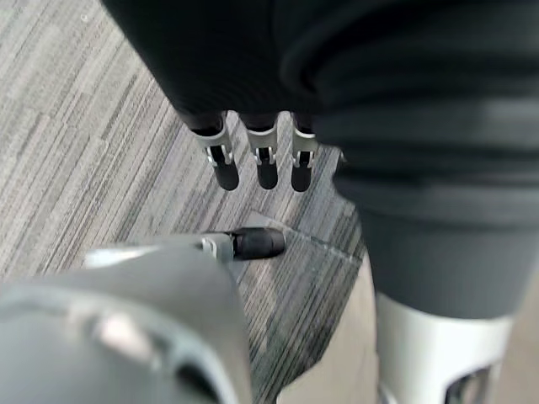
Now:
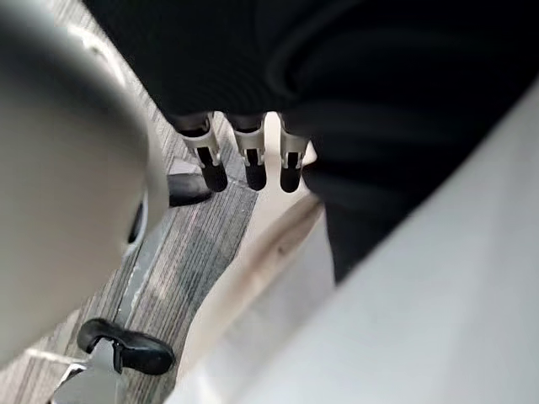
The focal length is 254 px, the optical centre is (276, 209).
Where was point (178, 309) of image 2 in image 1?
hidden
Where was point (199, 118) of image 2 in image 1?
on the gripper
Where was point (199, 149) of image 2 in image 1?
on the gripper
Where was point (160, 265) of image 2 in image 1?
hidden
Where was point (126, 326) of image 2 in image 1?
hidden
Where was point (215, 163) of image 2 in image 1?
on the gripper
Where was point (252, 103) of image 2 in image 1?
on the gripper
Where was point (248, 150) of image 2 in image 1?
on the gripper
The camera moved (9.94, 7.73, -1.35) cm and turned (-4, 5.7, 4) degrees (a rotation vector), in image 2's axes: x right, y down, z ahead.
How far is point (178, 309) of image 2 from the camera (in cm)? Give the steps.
Match in image 1: hidden, so can't triangulate
Depth ≈ 58.5 cm
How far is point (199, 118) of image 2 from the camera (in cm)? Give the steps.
Match in image 1: it moves with the camera, so can't triangulate
Depth ≈ 9.2 cm
